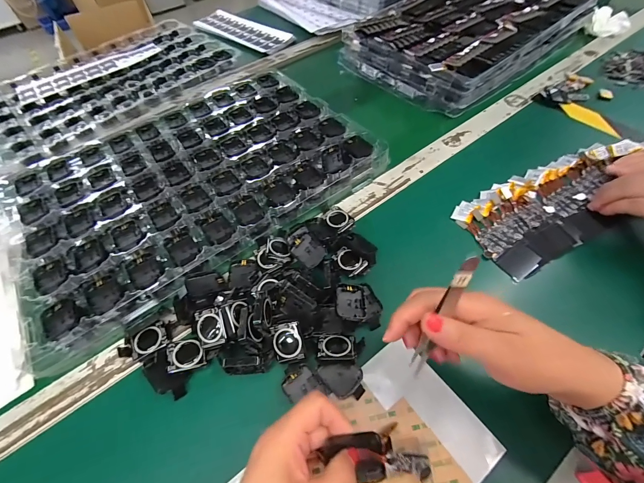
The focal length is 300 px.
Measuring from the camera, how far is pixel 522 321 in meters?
0.20

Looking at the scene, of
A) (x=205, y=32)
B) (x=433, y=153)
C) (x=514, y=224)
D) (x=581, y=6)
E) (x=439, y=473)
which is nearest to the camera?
(x=439, y=473)

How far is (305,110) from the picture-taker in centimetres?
50.3

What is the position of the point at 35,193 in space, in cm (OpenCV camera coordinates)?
(-41.1, -6.9, 42.7)

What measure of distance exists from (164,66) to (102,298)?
57.5 cm

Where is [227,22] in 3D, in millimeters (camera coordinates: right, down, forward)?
(-247, -570, 778)

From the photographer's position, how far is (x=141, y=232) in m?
0.38

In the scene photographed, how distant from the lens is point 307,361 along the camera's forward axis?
11.55 inches

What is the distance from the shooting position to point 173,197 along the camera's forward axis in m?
0.41

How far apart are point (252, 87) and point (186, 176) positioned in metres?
0.24

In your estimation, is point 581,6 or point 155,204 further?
point 581,6

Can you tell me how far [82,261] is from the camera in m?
0.36

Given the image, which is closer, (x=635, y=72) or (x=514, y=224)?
(x=514, y=224)

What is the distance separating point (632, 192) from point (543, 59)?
17.94 inches

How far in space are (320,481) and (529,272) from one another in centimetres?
30.6

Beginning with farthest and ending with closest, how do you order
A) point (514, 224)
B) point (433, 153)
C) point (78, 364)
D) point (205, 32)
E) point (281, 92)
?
1. point (205, 32)
2. point (281, 92)
3. point (433, 153)
4. point (514, 224)
5. point (78, 364)

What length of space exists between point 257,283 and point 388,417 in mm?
186

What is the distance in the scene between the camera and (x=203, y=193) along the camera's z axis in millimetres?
409

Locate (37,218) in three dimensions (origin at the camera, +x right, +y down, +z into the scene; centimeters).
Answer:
(-38.1, -3.0, 39.8)

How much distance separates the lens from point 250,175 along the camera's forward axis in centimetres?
42.1

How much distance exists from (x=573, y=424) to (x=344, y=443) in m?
0.17

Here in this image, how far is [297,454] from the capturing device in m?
0.20

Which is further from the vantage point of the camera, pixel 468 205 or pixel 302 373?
pixel 468 205
